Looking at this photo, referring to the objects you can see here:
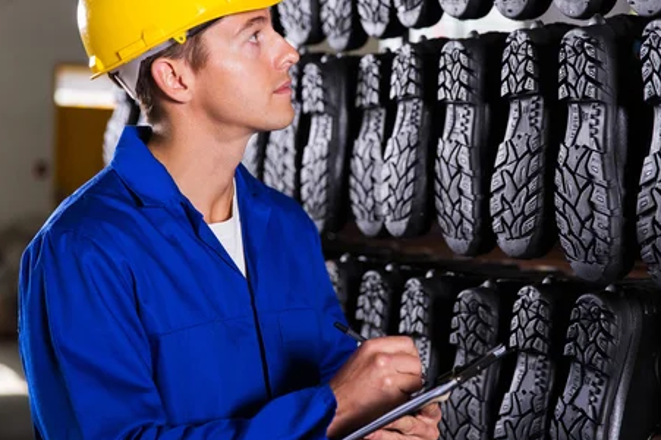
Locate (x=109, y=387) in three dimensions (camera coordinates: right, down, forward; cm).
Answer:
(-28, 21, 135)

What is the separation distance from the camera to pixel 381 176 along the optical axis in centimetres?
249

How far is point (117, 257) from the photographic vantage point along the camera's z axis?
1.41 metres

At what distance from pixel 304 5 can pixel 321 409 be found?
64.7 inches

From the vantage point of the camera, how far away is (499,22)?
3.93 meters

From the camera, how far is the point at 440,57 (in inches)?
90.2

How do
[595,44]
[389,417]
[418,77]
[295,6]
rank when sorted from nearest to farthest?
[389,417] → [595,44] → [418,77] → [295,6]

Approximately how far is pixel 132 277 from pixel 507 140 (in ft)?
3.08

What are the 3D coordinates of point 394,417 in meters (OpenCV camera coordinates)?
(0.08, 0.24, 1.31)

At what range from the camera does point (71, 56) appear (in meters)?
11.4

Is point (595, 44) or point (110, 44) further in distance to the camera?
point (595, 44)

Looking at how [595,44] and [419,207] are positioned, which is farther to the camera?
[419,207]

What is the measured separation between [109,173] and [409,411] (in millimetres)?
573

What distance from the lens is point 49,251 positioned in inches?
55.4

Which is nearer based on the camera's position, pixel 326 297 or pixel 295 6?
pixel 326 297

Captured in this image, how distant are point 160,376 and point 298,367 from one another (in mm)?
244

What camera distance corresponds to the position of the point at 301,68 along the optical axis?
9.01ft

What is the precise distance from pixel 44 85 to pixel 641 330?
10.1 metres

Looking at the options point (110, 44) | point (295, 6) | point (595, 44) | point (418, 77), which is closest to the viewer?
point (110, 44)

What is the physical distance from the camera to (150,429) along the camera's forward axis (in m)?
1.33

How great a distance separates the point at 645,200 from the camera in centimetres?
185

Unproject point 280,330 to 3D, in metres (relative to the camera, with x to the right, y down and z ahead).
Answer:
(-0.07, 0.17, 1.60)

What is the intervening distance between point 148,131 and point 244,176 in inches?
6.6
